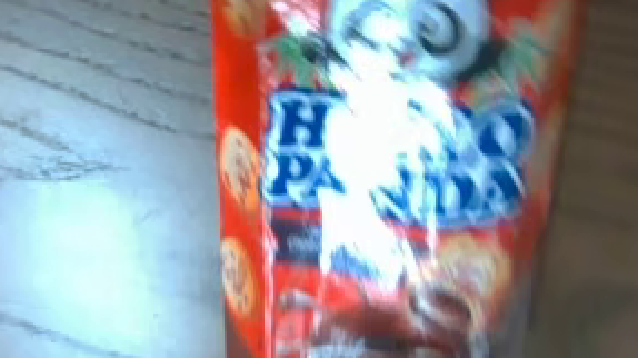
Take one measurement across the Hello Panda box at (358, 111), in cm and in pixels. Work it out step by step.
True size ≈ 7.3 cm
Edge pixels: (217, 102), (561, 124)
Apparent size = √((561 - 217)² + (124 - 102)²) = 345 px
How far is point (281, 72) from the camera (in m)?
0.146
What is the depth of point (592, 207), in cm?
19.6
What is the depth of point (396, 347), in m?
0.168
